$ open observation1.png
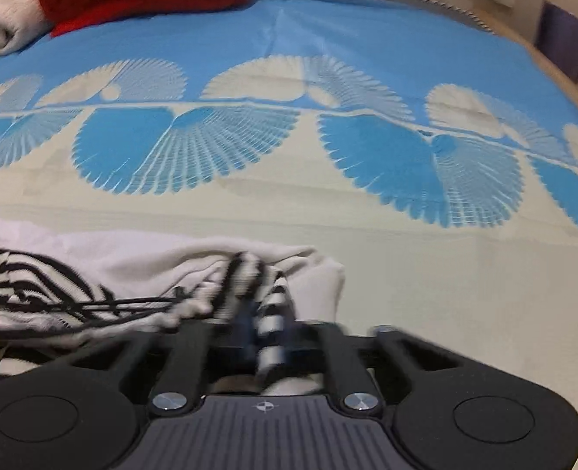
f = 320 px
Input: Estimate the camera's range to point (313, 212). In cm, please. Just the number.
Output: 26.9
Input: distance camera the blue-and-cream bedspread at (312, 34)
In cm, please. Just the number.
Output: 52.8
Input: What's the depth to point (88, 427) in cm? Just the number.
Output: 4.3
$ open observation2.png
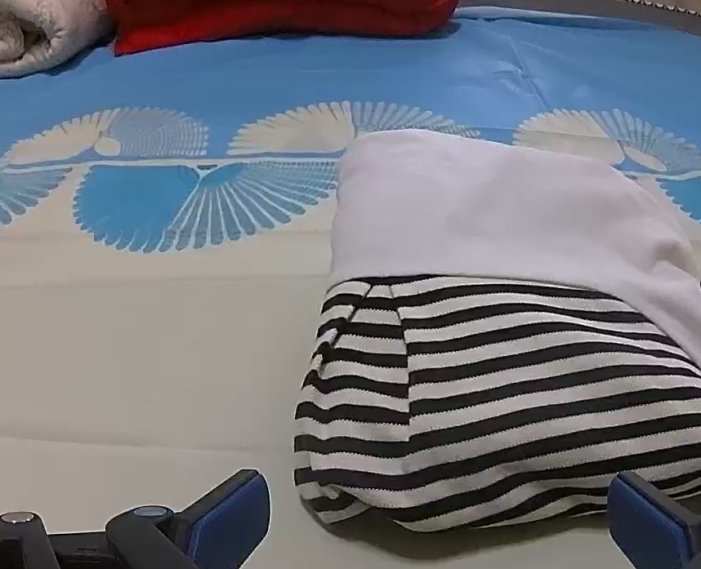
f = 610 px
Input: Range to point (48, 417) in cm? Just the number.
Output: 35.4
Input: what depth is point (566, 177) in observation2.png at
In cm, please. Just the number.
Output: 40.3
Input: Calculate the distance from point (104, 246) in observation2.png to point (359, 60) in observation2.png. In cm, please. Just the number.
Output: 51.1
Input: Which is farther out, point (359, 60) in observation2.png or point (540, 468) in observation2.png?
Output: point (359, 60) in observation2.png
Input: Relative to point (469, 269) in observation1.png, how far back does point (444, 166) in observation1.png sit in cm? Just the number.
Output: 7.7
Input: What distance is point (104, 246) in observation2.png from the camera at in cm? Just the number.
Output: 49.4
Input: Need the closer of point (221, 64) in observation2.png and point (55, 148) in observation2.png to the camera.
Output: point (55, 148) in observation2.png
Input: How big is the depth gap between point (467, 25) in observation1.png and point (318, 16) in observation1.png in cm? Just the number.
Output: 13.2
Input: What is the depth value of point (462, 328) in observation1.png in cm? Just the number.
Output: 21.2
